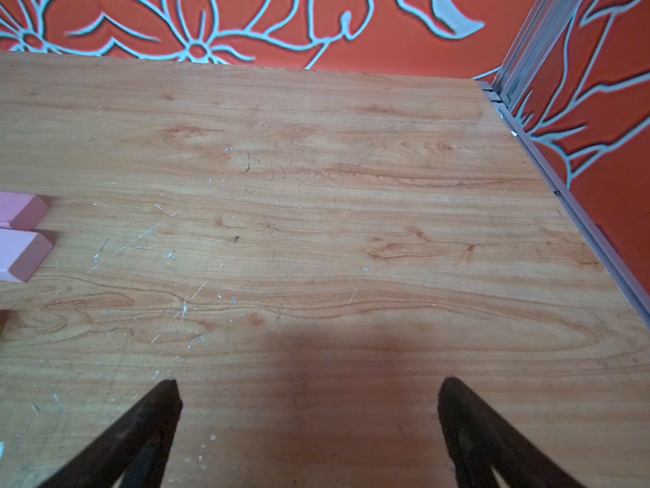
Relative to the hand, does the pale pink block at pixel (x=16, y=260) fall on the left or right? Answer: left
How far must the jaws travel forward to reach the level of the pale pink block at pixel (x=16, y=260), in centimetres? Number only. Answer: 8.9
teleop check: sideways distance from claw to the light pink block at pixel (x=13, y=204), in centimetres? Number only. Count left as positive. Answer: 22.2
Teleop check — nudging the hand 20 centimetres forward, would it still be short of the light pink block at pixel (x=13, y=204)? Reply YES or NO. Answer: NO
